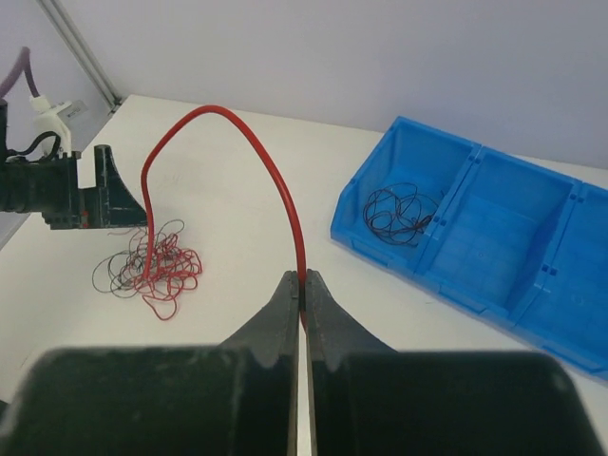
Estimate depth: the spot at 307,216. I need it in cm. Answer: 70.0
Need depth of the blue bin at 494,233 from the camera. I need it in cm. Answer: 63.9
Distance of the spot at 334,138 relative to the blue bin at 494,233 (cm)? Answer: 37.0
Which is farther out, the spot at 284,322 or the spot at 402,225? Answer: spot at 402,225
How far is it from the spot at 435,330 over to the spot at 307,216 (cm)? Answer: 29.8
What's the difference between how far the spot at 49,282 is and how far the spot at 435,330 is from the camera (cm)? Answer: 11.4
